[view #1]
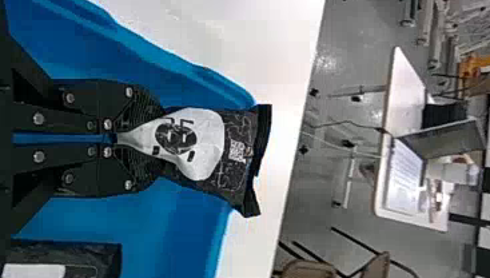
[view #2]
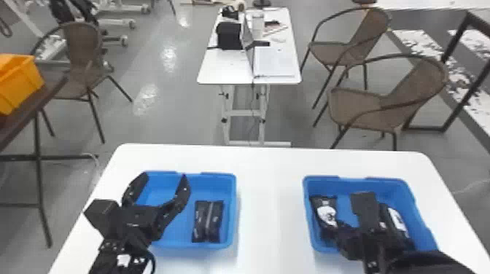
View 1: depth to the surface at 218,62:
370 mm
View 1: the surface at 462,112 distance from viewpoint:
1141 mm
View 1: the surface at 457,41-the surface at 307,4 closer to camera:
The surface at 307,4
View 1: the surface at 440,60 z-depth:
3951 mm
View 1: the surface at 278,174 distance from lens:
460 mm
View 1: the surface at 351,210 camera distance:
2347 mm
